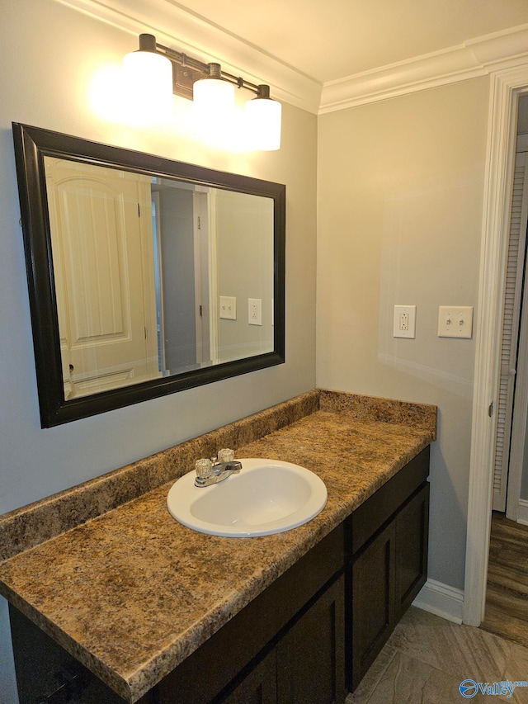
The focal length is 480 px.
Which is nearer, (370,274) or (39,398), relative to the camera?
(39,398)

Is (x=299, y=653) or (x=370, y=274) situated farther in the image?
(x=370, y=274)

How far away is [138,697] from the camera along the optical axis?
76cm

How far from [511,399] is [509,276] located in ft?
2.21

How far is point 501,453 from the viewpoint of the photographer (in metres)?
2.72

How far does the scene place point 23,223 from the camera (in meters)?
1.07

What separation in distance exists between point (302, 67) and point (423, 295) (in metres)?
0.94

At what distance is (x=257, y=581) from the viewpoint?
1.00m

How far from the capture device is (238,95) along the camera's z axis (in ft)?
5.27

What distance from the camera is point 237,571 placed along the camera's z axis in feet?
3.32

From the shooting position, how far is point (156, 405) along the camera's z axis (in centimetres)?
143

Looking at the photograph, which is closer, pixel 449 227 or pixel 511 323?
pixel 449 227

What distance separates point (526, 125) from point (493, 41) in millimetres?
1015

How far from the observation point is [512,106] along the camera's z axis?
5.31ft

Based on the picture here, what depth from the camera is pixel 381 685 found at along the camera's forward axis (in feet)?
5.49

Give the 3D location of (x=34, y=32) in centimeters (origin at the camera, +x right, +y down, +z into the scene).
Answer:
(-51, -71, 107)

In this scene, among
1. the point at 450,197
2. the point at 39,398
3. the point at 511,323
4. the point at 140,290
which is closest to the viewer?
the point at 39,398

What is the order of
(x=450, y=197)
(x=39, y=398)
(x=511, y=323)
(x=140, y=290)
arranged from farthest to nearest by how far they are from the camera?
1. (x=511, y=323)
2. (x=450, y=197)
3. (x=140, y=290)
4. (x=39, y=398)

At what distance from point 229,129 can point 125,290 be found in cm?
66

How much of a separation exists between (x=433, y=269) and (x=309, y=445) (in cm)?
81

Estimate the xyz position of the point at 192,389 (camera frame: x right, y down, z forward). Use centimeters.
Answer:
(-23, 12, 155)

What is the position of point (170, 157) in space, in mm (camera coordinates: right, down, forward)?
(-273, -567, 1399)

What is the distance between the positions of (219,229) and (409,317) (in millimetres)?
822
